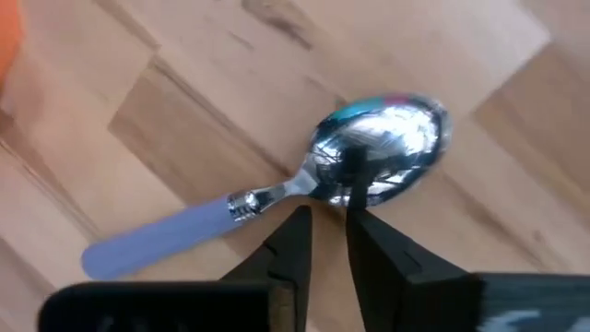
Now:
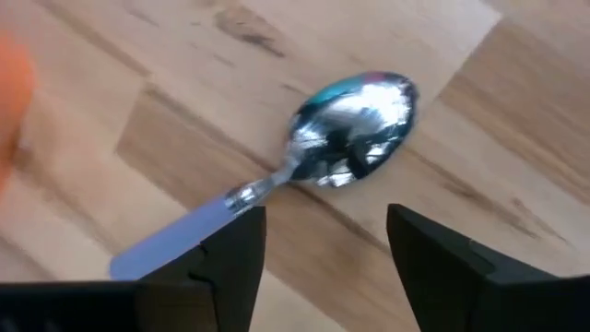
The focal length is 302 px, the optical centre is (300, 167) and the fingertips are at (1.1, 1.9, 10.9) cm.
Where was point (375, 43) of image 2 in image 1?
[412, 47]
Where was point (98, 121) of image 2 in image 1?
[92, 90]
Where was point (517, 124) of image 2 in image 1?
[550, 153]
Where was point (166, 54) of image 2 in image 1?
[179, 27]
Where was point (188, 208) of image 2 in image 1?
[185, 204]
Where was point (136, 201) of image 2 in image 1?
[126, 186]
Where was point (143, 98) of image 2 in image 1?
[148, 73]
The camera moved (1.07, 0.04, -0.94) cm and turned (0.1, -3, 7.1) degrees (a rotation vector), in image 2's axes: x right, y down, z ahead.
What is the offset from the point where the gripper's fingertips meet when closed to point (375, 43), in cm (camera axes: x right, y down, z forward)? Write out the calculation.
Same point in image 1: (412, 47)
Lens distortion: small
With the camera's turn undone = (412, 47) rotated by (-0.1, 3, -7.1) degrees = (414, 31)
Shift in x = 414 - 375 = 39 px
Pixels from centre = 414 - 300 = 114 px
Depth = (focal length · move right - pixels from centre · move ahead) / shift = (302 · 1.07 - 114 · (-0.94)) / 39 = (323.14 - (-107.16)) / 39 = 430.3 / 39 = 11.0 cm
Right of the camera = (x - centre x) · depth / focal length = (375 - 300) · 11.0 / 302 = 2.7 cm
Down from the camera = (y - centre y) · depth / focal length = (43 - 167) · 11.0 / 302 = -4.5 cm
From the fingertips = (right, down, depth) - fingertips = (2.7, -4.5, 11.0) - (1.1, 1.9, 10.9) = (1.6, -6.4, 0.1) cm
Is that point where the fingertips would close? no
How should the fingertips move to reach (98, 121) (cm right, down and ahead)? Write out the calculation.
Same point in image 1: (92, 90)
Lens distortion: small
With the camera's turn undone = (92, 90) rotated by (-0.1, 3, -7.1) degrees = (107, 118)
Shift in x = 107 - 98 = 9 px, too small to triangulate
Depth ≈ 13.9 cm
Right of the camera = (x - centre x) · depth / focal length = (98 - 300) · 13.9 / 302 = -9.3 cm
Down from the camera = (y - centre y) · depth / focal length = (121 - 167) · 13.9 / 302 = -2.1 cm
From the fingertips = (right, down, depth) - fingertips = (-9.3, -2.1, 13.9) - (1.1, 1.9, 10.9) = (-10.4, -4.0, 3.0) cm
Is that point where the fingertips would close? no
